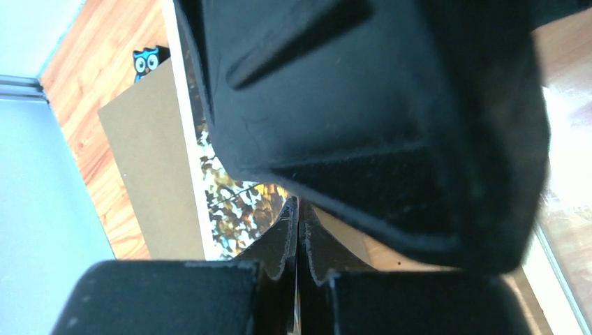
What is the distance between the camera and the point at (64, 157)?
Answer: 564 mm
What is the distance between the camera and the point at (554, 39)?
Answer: 198 mm
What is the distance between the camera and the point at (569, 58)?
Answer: 196 mm
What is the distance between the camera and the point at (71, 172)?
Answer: 563 mm
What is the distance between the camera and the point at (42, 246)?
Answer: 485 mm
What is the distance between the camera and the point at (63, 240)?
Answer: 511 mm
